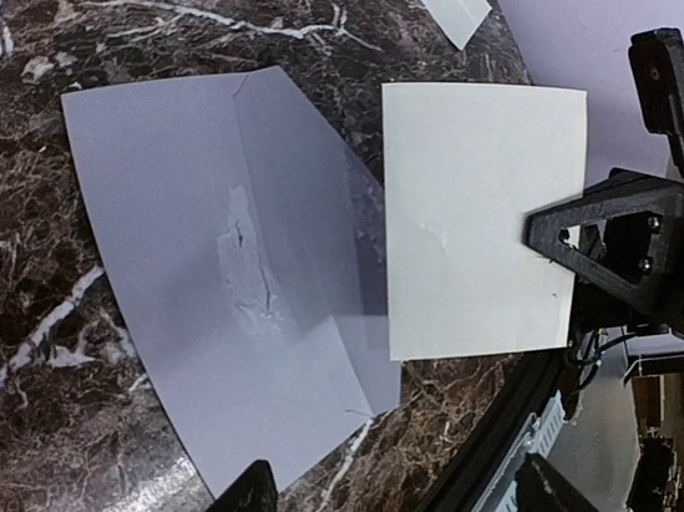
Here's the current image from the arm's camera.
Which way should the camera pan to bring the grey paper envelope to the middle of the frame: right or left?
Left.

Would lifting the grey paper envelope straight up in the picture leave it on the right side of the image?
No.

